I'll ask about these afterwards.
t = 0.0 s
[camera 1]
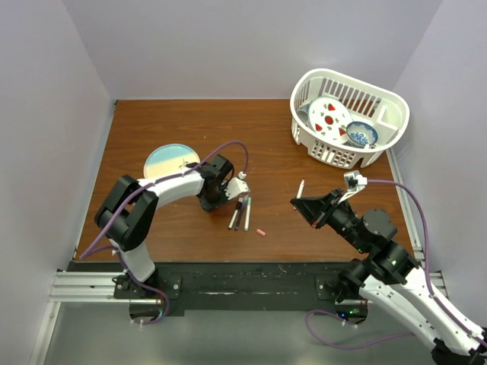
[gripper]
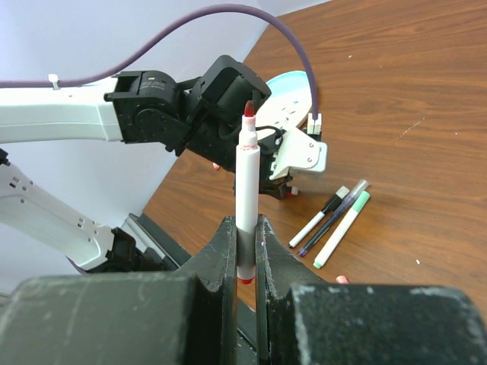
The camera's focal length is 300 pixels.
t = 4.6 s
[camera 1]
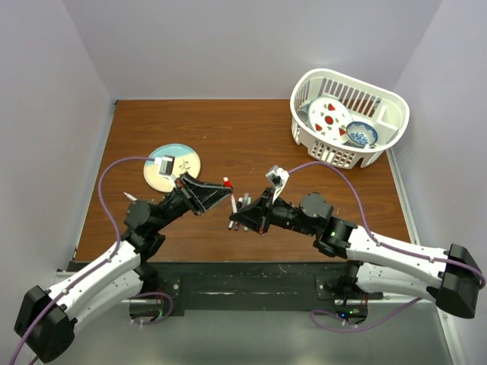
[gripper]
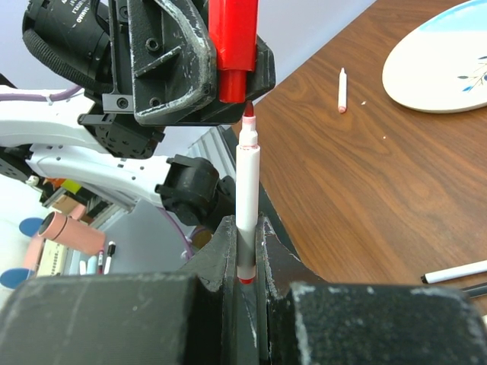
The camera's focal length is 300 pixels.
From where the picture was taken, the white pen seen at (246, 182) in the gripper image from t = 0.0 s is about 11.6 centimeters away.
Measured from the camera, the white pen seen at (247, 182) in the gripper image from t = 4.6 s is 11.7 centimeters away.
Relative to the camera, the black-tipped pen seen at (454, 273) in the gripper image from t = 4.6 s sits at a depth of 28.9 centimeters.
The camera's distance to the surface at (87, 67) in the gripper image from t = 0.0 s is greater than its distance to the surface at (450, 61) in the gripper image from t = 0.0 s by 24.7 centimeters.
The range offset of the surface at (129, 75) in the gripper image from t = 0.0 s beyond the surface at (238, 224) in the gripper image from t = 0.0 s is 20.3 centimeters.
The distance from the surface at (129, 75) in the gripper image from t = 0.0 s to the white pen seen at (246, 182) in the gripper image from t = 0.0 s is 27.8 centimeters.
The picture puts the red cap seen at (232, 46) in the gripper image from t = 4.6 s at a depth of 9.1 centimeters.
